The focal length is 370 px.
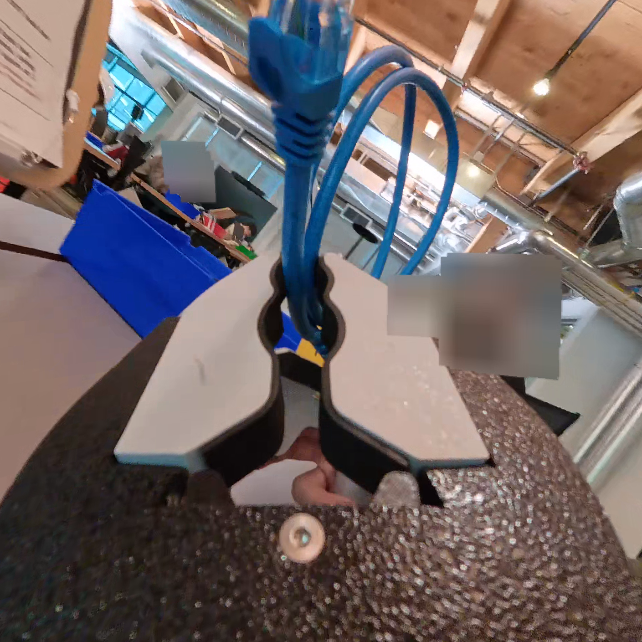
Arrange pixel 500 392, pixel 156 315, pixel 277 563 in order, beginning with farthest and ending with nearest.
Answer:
pixel 156 315 → pixel 500 392 → pixel 277 563

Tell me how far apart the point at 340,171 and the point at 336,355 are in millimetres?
61

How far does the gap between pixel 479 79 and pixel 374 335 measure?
4.241 metres

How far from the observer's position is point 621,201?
101.23 inches

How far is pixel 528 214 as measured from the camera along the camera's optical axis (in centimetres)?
360.7

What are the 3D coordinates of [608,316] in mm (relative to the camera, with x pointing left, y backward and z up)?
(-2865, -3845, 86)

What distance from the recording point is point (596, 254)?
11.163 feet

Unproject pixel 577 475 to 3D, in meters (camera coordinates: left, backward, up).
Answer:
(-0.042, -0.065, -0.024)

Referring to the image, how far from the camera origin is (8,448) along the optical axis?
18.3 centimetres

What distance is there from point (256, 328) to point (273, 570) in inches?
2.01

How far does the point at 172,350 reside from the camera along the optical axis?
0.274 ft

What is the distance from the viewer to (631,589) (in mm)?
54

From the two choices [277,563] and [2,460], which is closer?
[277,563]

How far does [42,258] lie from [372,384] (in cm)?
46.4

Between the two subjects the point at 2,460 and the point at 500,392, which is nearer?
the point at 500,392

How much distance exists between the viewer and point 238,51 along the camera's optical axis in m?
3.913

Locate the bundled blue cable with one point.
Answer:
[309,189]

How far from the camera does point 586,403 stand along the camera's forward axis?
3.821 m
